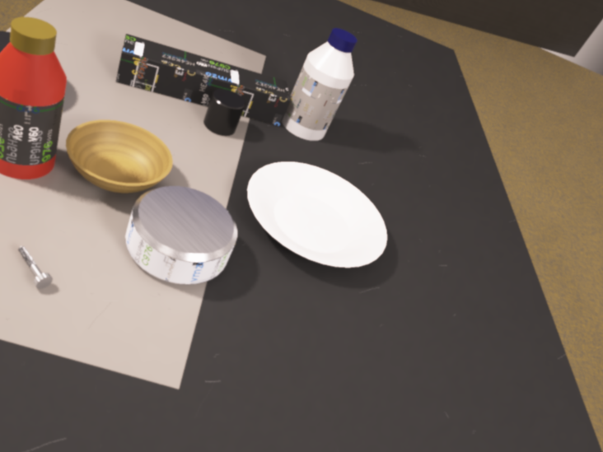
[request] How far are the bolt seen at [40, 277] and the bottle seen at [25, 102] from each other?
Options: 6 centimeters | 9 centimeters | 13 centimeters | 19 centimeters
[reply] 13 centimeters
[request] How far are the box seen at [199, 78] and the cylinder seen at [224, 112] from each other?
Options: 6 centimeters | 4 centimeters | 14 centimeters | 9 centimeters
[reply] 6 centimeters
[request] How far are the spot at [65, 2] and the spot at [206, 271] from each other?
Options: 46 centimeters | 101 centimeters
[reply] 46 centimeters
[request] How far are the spot at [243, 6] and the spot at [151, 229] from each other?
Options: 59 centimeters | 30 centimeters | 7 centimeters | 15 centimeters
[reply] 59 centimeters
[request] How far are the spot at [129, 44] and the spot at [254, 201] from each other?
Options: 49 centimeters | 24 centimeters
[reply] 24 centimeters
[request] whats closer to the camera the bolt seen at [40, 277] or the cylinder seen at [224, 112]
Options: the bolt | the cylinder
[reply] the bolt
[request] Of the bottle seen at [25, 102] and the box seen at [199, 78], is the latter farther from the camera?
Options: No | Yes
[reply] Yes
[request] What depth does the camera see the spot at [170, 115] at?
Options: 35 centimeters | 61 centimeters
[reply] 61 centimeters
